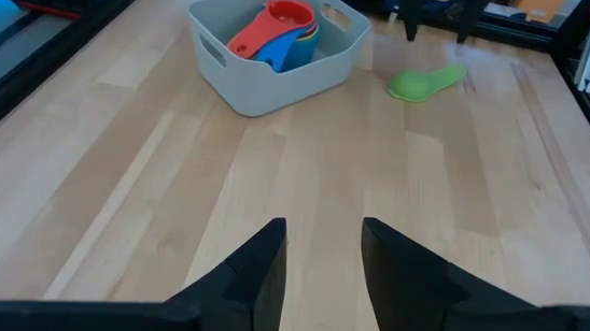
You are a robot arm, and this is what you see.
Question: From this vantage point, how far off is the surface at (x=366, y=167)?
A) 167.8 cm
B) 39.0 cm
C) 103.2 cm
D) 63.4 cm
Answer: B

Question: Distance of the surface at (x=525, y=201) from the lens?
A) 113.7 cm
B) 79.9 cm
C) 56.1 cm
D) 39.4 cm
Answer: D

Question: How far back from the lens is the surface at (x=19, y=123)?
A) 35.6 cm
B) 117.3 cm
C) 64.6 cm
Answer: A

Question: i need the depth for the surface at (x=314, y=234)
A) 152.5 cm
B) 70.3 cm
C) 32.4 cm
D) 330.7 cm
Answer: C

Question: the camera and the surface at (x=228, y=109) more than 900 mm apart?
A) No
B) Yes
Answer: A

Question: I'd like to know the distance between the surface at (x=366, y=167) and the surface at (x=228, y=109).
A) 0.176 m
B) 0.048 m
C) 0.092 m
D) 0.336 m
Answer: A

